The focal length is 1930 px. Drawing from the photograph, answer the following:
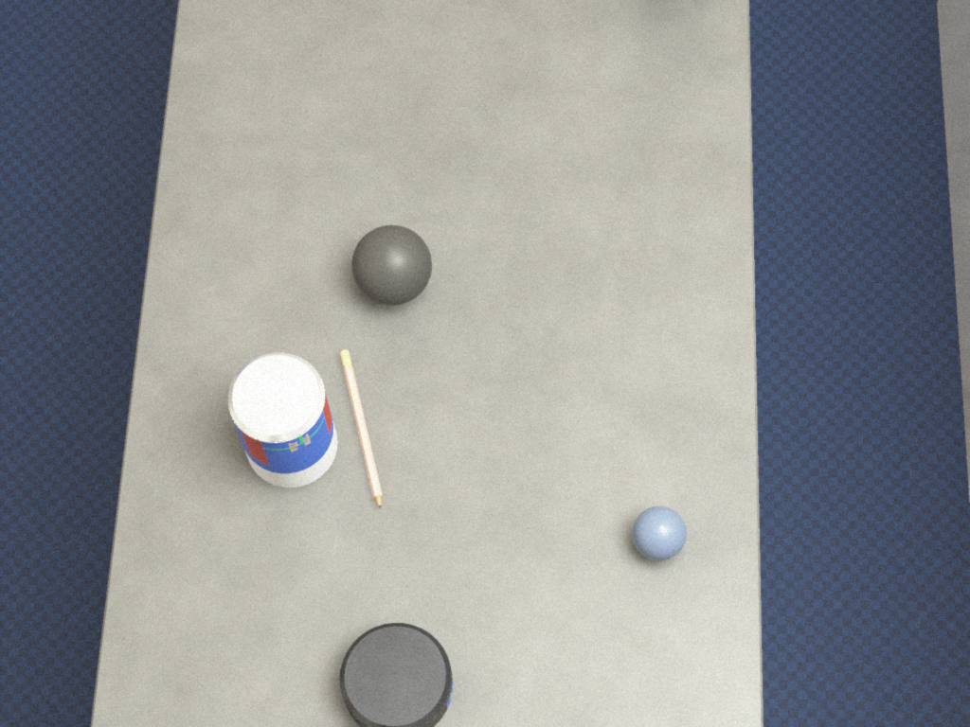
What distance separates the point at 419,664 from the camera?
1.461m

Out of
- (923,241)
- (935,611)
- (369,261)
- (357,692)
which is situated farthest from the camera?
(923,241)

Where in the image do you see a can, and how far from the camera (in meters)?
(396, 678), 1.457 meters

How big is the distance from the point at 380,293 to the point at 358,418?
4.08 inches

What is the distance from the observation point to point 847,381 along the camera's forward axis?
223.3cm

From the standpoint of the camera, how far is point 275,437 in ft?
4.787

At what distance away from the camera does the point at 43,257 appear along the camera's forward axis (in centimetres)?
232.8

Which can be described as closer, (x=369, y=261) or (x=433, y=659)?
(x=433, y=659)

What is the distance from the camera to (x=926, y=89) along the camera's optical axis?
2.388 m

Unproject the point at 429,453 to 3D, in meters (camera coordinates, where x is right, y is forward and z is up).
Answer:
(-0.045, 1.566, -0.073)

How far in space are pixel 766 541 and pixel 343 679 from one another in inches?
32.22

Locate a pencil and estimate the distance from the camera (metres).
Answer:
(361, 427), 1.570 metres

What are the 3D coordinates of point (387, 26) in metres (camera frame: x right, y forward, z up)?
(-0.087, 1.733, 0.303)

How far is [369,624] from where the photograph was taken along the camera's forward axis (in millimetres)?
1511

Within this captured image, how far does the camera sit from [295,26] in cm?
173.5

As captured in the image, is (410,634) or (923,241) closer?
(410,634)

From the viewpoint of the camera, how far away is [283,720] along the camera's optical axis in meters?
1.482

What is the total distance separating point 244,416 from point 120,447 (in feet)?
2.624

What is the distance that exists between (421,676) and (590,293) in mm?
364
